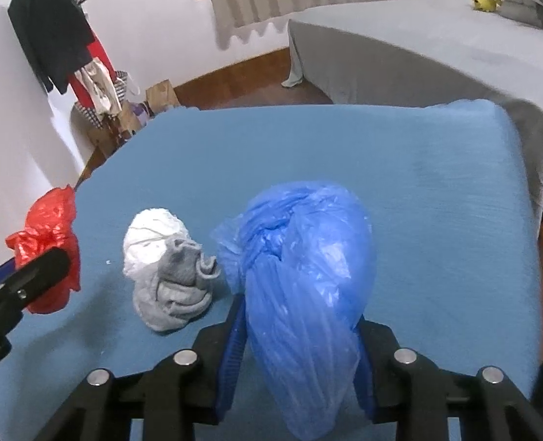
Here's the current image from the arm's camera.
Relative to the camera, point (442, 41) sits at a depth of 0.642 m.
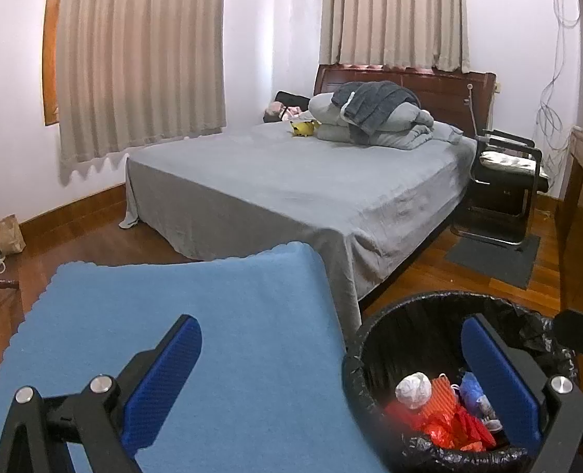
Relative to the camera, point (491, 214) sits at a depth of 1.917 m.
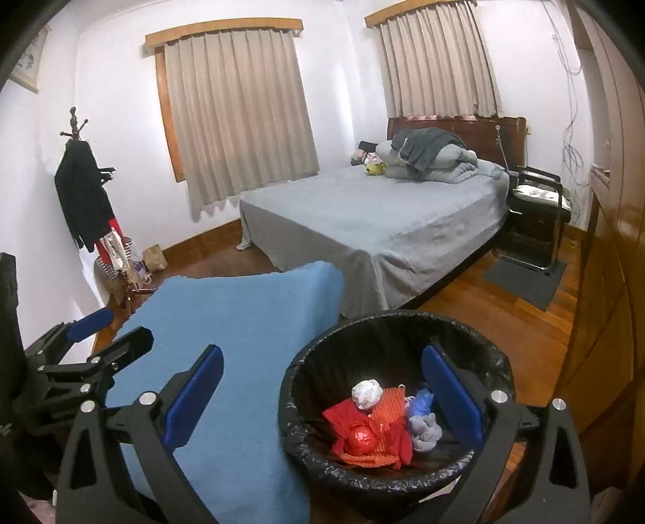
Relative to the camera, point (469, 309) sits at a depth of 1.112 m.
